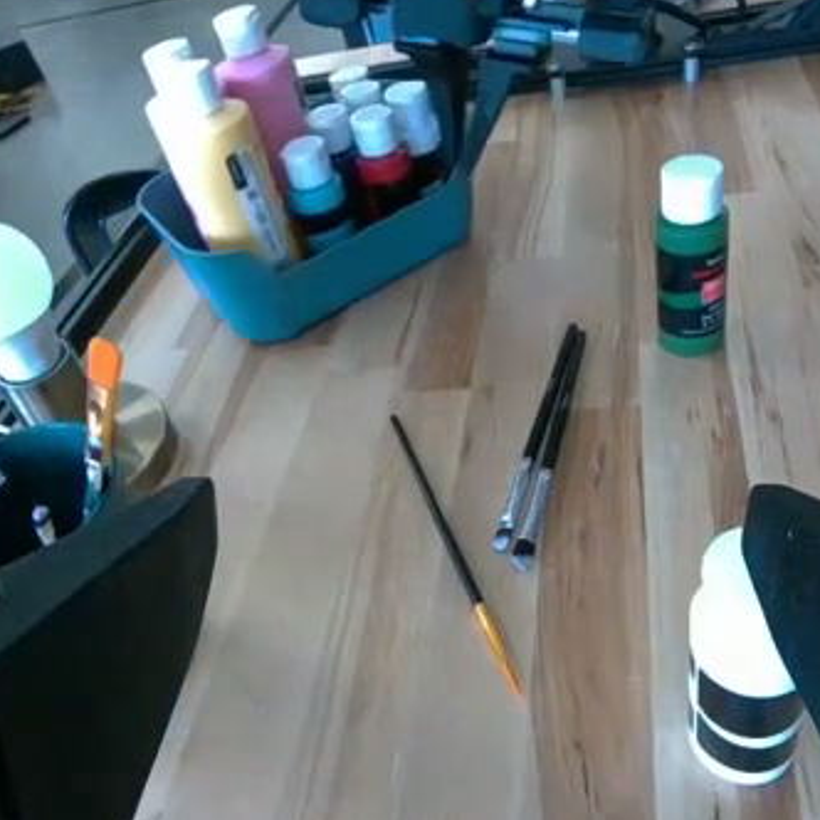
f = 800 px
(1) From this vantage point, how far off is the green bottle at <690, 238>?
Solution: 0.368m
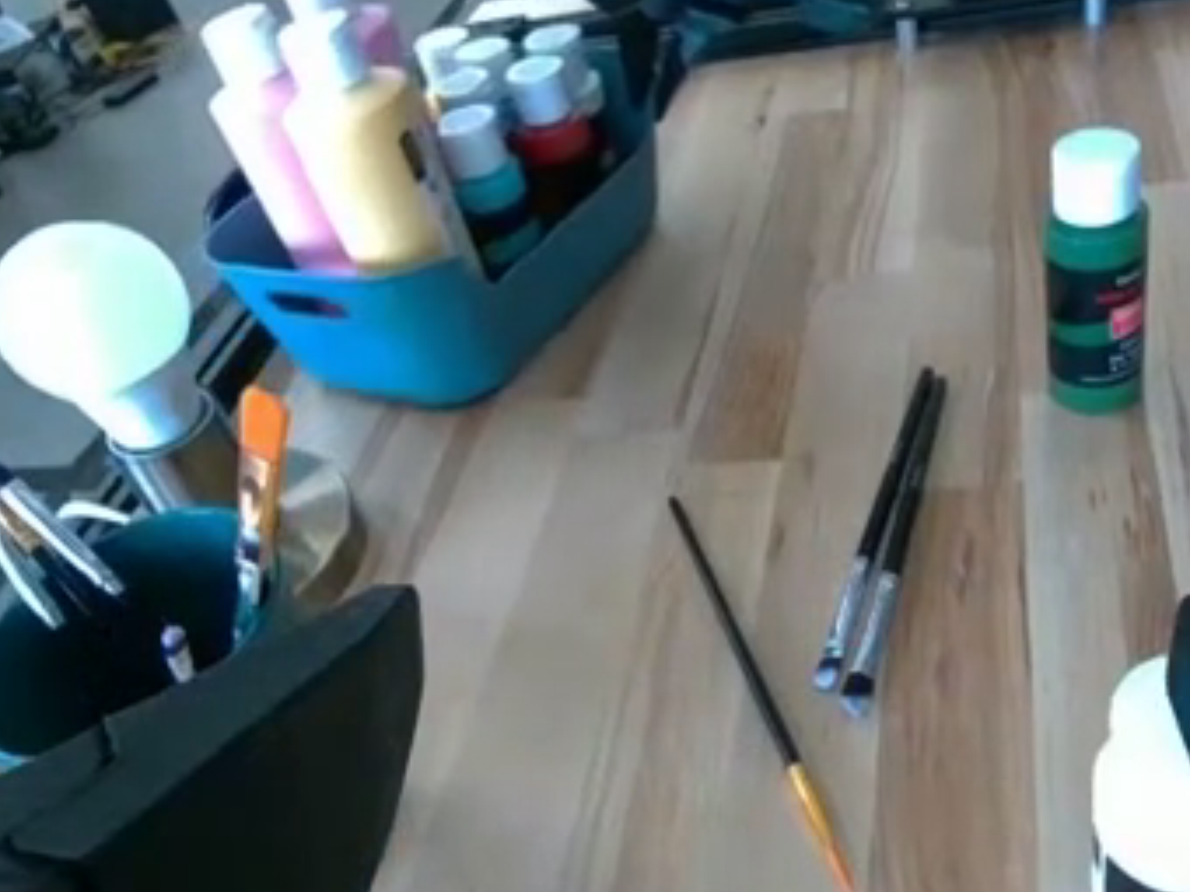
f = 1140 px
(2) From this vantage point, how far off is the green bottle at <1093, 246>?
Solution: 0.367m
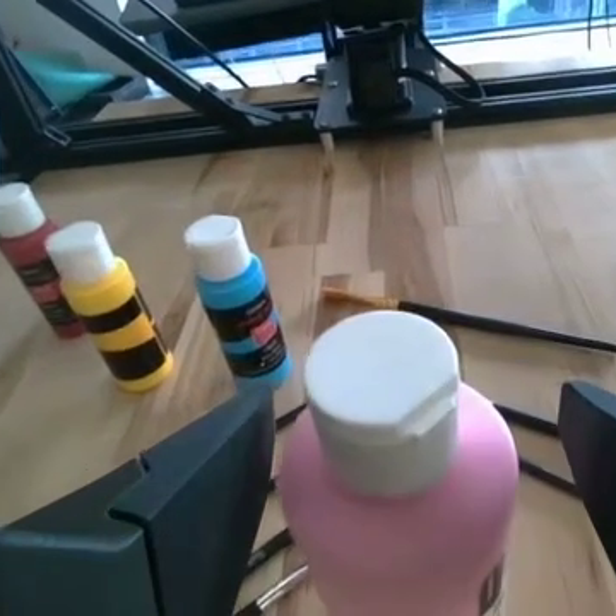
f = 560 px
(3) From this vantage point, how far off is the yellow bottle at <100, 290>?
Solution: 0.276m
